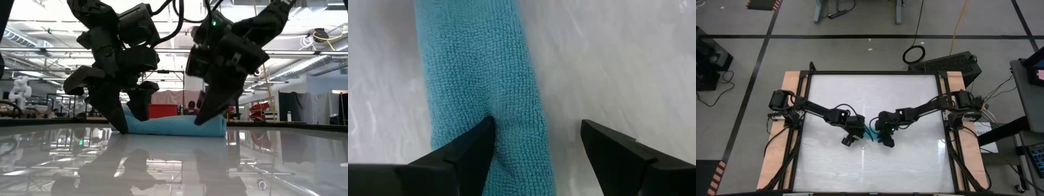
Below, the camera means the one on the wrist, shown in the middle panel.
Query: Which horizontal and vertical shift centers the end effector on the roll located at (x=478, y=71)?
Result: left by 3.9 cm / up by 3.4 cm
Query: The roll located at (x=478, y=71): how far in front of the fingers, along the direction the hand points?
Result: 1.6 cm
